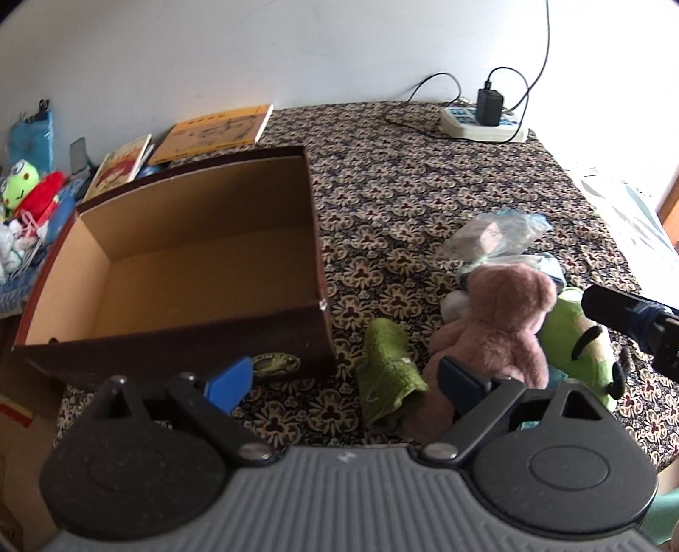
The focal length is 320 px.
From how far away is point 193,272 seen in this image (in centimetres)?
35.4

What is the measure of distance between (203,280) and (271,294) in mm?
93

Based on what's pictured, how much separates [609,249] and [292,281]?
1.476ft

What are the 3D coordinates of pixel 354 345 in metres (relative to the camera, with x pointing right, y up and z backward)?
(0.004, -0.060, -0.294)

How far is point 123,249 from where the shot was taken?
362mm

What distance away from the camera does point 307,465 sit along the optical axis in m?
0.06

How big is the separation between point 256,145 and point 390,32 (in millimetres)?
383

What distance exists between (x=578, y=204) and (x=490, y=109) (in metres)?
0.23

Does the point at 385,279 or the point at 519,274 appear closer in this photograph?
the point at 519,274

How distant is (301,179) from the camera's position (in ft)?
1.11

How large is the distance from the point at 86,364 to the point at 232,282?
0.617 feet

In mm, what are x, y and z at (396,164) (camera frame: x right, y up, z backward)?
(74, 188, -478)

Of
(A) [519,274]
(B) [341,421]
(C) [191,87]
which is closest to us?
(A) [519,274]

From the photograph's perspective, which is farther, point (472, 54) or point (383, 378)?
point (472, 54)

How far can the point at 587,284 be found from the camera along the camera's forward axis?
0.32 m

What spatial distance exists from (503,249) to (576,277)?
0.393ft

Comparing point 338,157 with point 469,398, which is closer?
point 469,398

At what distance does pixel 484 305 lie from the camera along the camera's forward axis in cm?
22.2

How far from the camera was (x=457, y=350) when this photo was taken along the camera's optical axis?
0.22 metres

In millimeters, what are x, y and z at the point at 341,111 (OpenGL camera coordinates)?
(-19, 374, -622)

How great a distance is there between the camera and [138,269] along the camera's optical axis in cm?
36.2

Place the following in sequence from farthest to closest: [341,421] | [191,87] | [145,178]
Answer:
1. [191,87]
2. [145,178]
3. [341,421]

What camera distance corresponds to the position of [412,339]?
0.967ft
